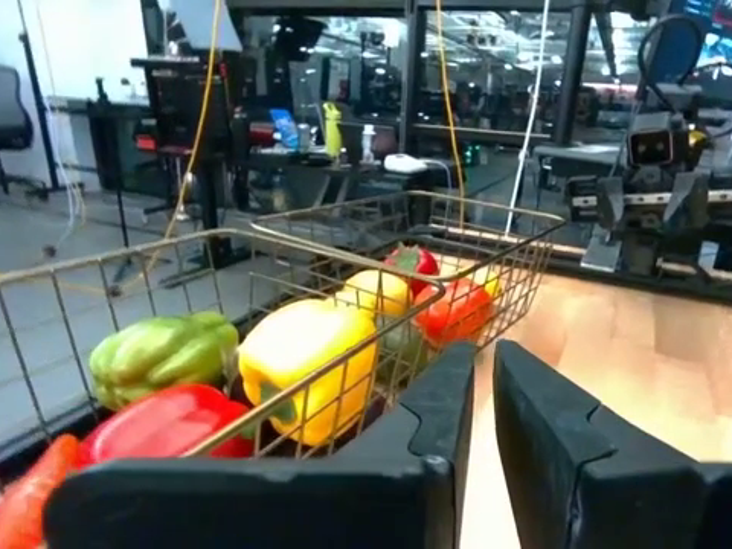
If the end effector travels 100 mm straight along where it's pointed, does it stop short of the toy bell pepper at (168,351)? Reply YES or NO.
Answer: YES
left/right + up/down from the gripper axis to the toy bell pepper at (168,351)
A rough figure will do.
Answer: 174 mm to the left, 88 mm down
